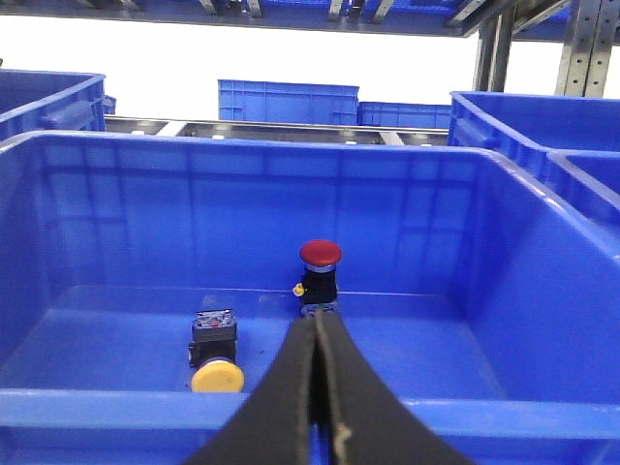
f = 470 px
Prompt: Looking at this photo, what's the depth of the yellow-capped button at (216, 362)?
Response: roughly 32.3 cm

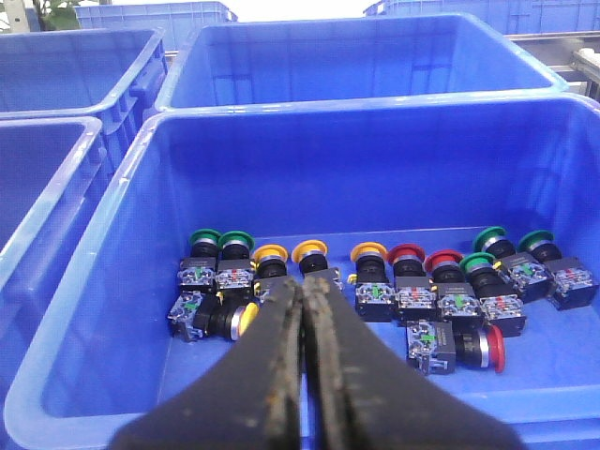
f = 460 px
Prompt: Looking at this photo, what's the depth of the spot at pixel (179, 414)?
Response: roughly 6.0 cm

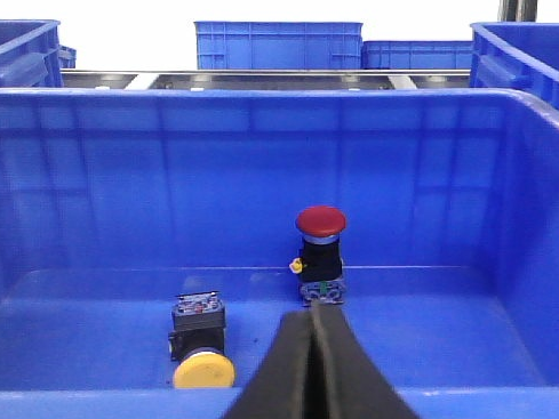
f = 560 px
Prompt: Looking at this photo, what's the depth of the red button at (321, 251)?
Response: roughly 40.2 cm

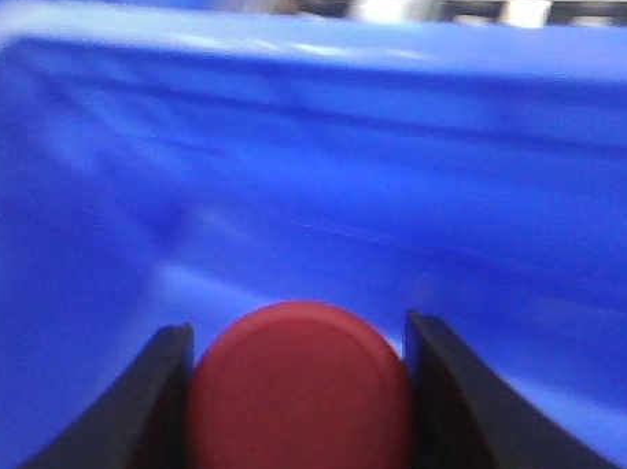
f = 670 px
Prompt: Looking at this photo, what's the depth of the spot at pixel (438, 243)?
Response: roughly 32.8 cm

